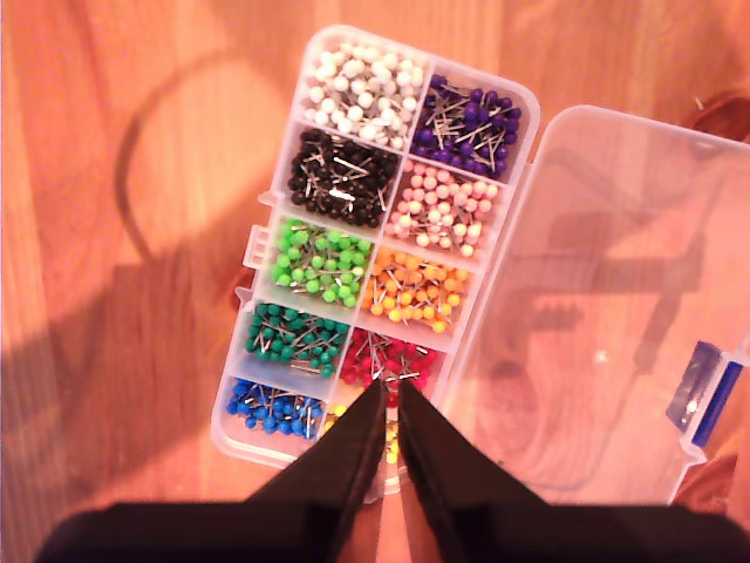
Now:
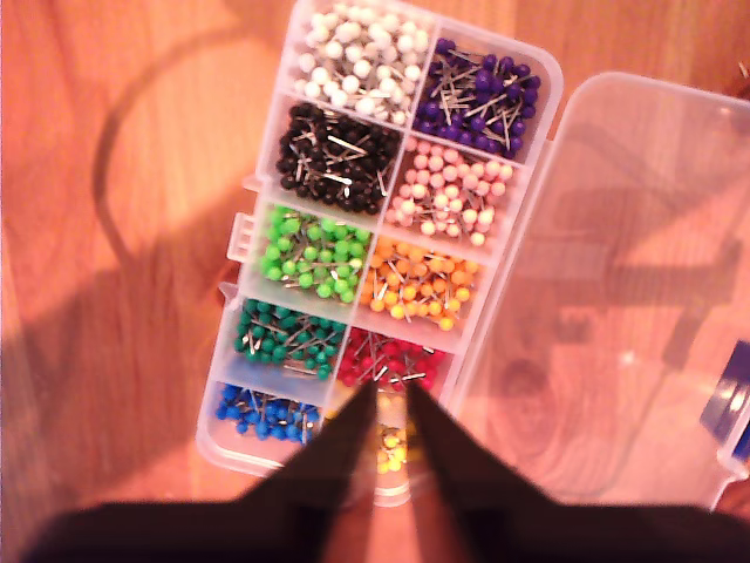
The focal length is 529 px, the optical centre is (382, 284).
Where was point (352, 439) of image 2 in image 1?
on the gripper
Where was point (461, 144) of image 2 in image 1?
[452, 166]
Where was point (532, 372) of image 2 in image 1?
[517, 372]
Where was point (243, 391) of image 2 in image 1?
[253, 387]
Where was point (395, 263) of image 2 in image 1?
[393, 271]
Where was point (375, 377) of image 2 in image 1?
[374, 375]
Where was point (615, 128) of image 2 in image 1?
[587, 153]
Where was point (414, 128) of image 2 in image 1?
[411, 152]
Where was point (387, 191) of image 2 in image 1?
[386, 207]
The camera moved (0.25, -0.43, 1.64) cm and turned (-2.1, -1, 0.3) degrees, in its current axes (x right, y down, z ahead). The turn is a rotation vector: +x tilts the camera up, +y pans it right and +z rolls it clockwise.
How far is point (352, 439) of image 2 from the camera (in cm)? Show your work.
Same point in image 1: it moves with the camera, so can't triangulate
Depth by eye: about 9.8 cm
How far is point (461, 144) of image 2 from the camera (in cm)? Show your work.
Same point in image 1: (452, 166)
Lens distortion: small
Corrected for the turn = (452, 166) rotated by (2.1, 1, -0.3) degrees = (461, 145)
Shift in y = 145 - 144 = 1 px, too small to triangulate
Depth by eye: about 13.6 cm
